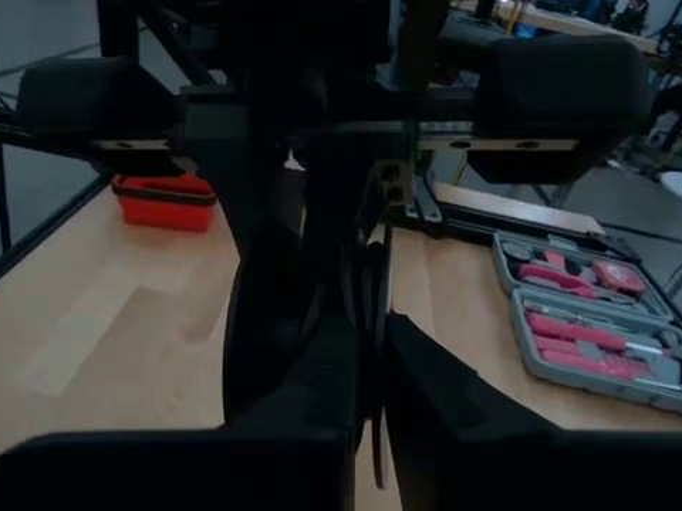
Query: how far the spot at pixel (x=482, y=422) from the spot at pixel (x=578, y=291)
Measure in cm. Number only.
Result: 57.2
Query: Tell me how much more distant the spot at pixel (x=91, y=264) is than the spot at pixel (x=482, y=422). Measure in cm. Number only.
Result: 38.8
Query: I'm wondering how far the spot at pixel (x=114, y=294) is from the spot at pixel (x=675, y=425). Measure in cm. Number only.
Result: 54.1
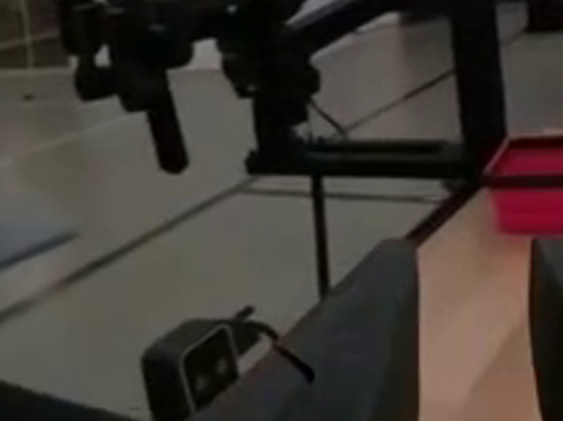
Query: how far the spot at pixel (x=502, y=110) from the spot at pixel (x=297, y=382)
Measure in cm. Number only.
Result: 75.0
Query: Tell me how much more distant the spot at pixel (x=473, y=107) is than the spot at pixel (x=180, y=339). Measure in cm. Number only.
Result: 30.7
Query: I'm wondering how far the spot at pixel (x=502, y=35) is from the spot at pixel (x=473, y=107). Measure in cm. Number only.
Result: 7.2
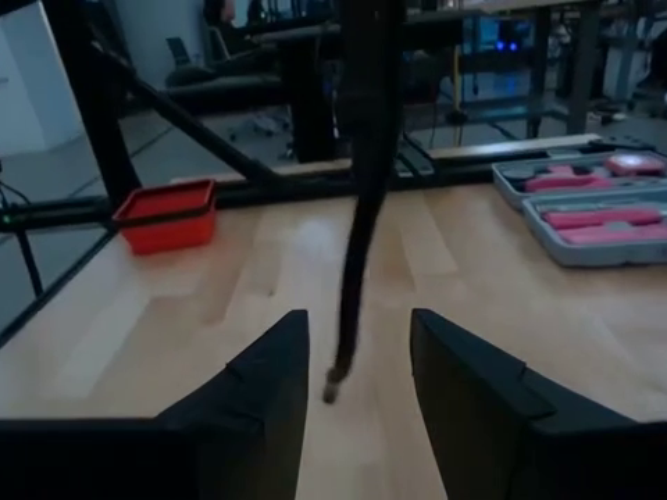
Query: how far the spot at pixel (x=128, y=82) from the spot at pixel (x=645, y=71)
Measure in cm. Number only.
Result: 410.0
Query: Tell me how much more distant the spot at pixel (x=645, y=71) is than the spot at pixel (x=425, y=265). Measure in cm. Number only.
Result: 306.1
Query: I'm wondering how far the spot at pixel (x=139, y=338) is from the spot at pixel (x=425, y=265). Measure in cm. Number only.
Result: 27.0
